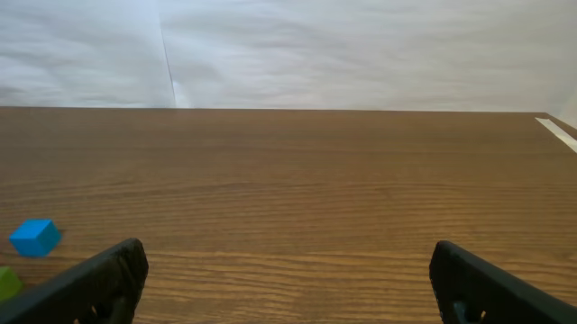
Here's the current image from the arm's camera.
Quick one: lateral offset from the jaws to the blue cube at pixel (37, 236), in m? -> left by 0.254 metres
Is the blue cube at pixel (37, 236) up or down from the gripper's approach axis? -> down
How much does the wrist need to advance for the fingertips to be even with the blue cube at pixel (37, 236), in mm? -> about 147 millimetres
